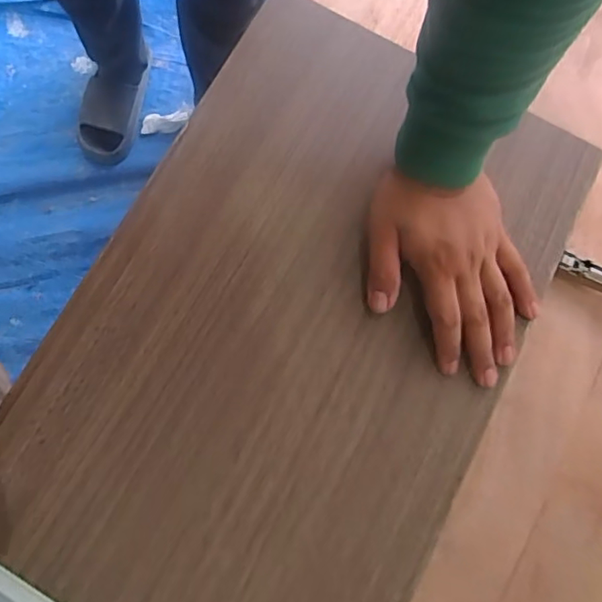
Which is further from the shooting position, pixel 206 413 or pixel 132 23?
pixel 132 23

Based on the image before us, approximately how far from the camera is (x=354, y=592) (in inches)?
16.38

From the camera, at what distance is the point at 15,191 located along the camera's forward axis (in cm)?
99.6

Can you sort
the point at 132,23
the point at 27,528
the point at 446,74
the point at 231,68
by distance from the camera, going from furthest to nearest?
1. the point at 132,23
2. the point at 231,68
3. the point at 27,528
4. the point at 446,74

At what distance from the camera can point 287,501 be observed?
0.415 m

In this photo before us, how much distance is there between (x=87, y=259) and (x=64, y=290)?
7.2 cm

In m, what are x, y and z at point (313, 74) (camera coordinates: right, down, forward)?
(0.008, -0.198, 0.450)

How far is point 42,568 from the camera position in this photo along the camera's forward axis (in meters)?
0.384

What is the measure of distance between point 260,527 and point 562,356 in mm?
282

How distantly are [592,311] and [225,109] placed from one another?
35.5 centimetres

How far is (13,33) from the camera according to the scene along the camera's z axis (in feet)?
3.327

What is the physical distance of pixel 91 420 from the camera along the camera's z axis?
400 millimetres

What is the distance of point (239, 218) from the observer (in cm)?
42.9

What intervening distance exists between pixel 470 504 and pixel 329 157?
297mm

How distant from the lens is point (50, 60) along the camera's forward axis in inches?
40.07

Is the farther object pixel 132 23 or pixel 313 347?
pixel 132 23

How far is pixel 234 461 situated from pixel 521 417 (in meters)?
0.236

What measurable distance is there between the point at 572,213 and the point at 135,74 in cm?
85.6

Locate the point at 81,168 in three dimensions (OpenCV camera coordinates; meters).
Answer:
(-0.447, -0.271, 1.018)

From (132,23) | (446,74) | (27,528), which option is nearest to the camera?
(446,74)

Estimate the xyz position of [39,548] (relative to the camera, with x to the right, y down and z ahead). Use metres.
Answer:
(-0.186, 0.169, 0.385)

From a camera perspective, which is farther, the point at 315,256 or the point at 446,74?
the point at 315,256

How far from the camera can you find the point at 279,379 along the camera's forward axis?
424mm
